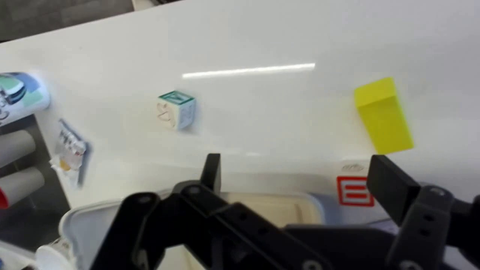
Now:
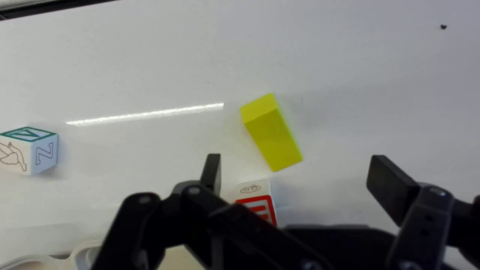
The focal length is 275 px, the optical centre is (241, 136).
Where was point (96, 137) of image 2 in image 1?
[223, 104]
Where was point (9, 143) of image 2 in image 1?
[165, 104]
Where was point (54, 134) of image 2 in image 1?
[193, 98]
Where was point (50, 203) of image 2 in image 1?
[186, 150]
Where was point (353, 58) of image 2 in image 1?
out of view
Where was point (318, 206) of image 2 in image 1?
hidden
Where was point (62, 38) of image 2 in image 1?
[204, 21]
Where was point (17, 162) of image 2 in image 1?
[169, 119]
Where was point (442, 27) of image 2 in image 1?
out of view
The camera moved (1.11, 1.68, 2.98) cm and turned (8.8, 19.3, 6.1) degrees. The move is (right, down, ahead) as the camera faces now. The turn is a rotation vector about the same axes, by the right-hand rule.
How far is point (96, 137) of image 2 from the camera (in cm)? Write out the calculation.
In image 1: (223, 104)
Lens distortion: small
Corrected for the turn = (223, 104) rotated by (-8.8, -19.3, -6.1) degrees = (123, 153)
Disparity in x = 123 - 96 = 27 px
Pixels from centre = 123 - 241 = -118 px
Depth = (focal length * move right - pixels from centre * move ahead) / disparity = (275 * 1.11 - (-118) * 2.98) / 27 = (305.25 - (-351.64)) / 27 = 656.89 / 27 = 24.3 cm
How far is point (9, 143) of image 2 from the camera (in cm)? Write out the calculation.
In image 1: (165, 104)
Lens distortion: small
Corrected for the turn = (165, 104) rotated by (-8.8, -19.3, -6.1) degrees = (50, 160)
Disparity in x = 50 - 9 = 41 px
Pixels from centre = 50 - 241 = -191 px
Depth = (focal length * move right - pixels from centre * move ahead) / disparity = (275 * 1.11 - (-191) * 2.98) / 41 = (305.25 - (-569.18)) / 41 = 874.43 / 41 = 21.3 cm
